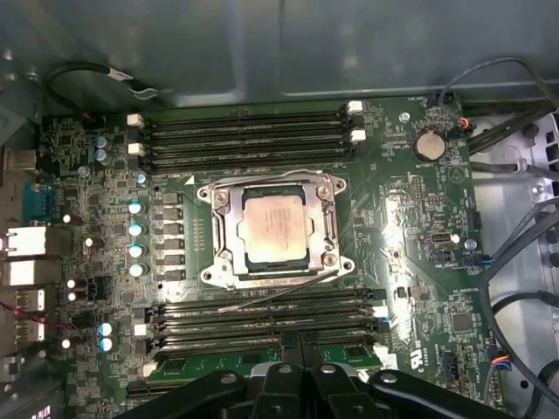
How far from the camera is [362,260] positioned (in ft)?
0.773

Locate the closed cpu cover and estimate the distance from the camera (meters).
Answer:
[218, 229], 0.232 meters

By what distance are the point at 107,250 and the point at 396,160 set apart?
0.209 meters

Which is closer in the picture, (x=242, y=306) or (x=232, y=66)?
(x=232, y=66)

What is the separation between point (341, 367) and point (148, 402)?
0.062 meters

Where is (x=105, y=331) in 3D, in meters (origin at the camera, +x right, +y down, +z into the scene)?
(-0.108, 0.074, 0.216)

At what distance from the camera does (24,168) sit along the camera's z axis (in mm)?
212

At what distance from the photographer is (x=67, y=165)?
23.8 cm

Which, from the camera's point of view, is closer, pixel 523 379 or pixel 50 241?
pixel 50 241

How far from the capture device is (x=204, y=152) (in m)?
0.239

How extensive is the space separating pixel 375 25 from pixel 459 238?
15.2cm

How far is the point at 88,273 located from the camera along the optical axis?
229 millimetres

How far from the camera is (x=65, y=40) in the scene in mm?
171

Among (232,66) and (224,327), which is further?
(224,327)

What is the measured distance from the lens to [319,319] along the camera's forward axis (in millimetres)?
226

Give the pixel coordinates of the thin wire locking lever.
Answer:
[281, 291]

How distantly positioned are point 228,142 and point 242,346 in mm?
137

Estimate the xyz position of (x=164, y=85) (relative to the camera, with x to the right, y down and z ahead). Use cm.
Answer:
(-7.3, -8.2, 22.2)

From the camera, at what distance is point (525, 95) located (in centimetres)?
26.3
